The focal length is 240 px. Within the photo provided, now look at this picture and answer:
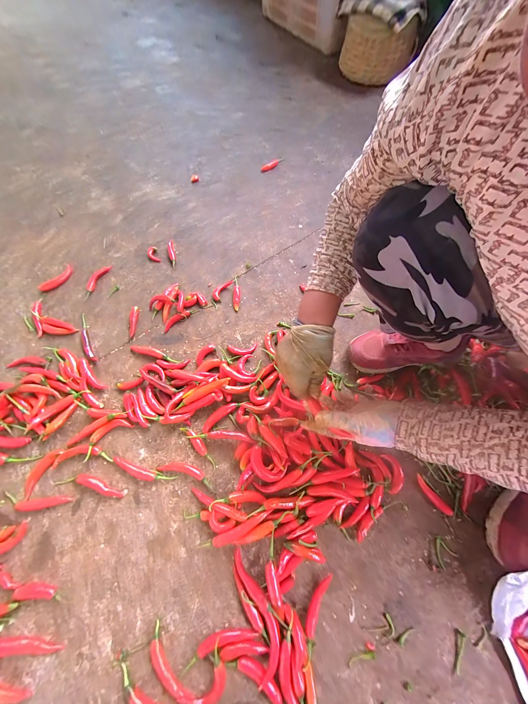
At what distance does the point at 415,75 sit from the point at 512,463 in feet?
1.172

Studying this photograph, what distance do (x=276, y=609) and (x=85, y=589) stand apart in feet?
1.077

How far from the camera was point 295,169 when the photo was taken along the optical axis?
2.756ft

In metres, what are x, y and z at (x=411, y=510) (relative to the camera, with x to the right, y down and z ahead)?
(0.282, 0.304, 0.453)

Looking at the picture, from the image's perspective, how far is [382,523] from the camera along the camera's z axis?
1.455 ft

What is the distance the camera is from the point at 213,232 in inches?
28.58

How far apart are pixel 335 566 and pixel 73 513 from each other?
19.42 inches

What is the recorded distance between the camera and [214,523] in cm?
42.7

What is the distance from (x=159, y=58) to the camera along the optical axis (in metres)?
1.236

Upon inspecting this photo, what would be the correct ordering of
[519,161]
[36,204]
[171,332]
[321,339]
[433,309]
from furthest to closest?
[36,204] > [171,332] > [321,339] > [433,309] > [519,161]

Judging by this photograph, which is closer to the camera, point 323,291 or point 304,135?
point 323,291

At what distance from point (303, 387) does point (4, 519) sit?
60.7 cm

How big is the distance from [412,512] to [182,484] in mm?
446

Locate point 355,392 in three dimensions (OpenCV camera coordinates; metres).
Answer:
(0.207, 0.091, 0.536)

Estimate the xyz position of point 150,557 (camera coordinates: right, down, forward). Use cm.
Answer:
(-20.3, 36.7, 42.3)

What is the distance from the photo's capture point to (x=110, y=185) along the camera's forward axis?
32.19 inches

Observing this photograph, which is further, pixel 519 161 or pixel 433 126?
pixel 433 126

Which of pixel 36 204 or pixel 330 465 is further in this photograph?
pixel 36 204

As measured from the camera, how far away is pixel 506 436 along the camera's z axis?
0.250 meters

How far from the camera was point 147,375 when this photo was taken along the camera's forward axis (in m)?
0.527

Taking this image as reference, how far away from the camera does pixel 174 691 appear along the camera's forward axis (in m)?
0.358

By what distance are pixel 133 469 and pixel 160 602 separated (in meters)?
0.219

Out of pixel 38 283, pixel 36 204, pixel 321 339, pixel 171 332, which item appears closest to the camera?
pixel 321 339
